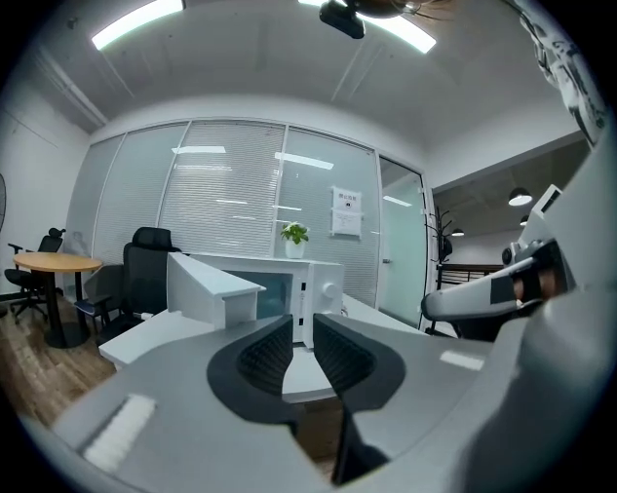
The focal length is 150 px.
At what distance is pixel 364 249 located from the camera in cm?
144.1

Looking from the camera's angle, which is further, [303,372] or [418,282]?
[418,282]

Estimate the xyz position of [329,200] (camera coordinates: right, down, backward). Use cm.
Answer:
(20.6, -44.4, -136.1)

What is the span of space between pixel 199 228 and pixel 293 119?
1464mm

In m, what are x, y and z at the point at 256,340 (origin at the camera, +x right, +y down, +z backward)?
(-0.027, 0.050, -0.067)

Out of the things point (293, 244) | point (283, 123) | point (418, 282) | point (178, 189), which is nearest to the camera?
point (293, 244)

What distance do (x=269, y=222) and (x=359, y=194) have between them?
960 mm

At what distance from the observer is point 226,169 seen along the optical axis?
111.5 centimetres

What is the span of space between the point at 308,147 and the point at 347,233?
3.156 ft

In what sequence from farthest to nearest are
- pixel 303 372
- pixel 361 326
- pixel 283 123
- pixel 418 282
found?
pixel 418 282 → pixel 283 123 → pixel 303 372 → pixel 361 326

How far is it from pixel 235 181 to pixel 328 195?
2.840 feet

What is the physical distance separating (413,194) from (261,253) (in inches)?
84.65

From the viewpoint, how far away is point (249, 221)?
1156 millimetres

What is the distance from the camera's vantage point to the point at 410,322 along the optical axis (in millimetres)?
1697

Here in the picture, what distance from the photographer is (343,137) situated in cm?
141.4

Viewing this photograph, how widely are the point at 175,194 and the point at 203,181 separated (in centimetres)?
27.8

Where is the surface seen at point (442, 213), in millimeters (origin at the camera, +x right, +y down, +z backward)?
(1849, -444, -1605)

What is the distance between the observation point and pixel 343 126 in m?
1.451

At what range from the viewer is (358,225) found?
56.15 inches

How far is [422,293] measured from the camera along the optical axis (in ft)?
5.807

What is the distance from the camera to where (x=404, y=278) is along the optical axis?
167.3 cm

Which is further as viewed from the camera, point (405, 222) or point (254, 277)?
point (405, 222)
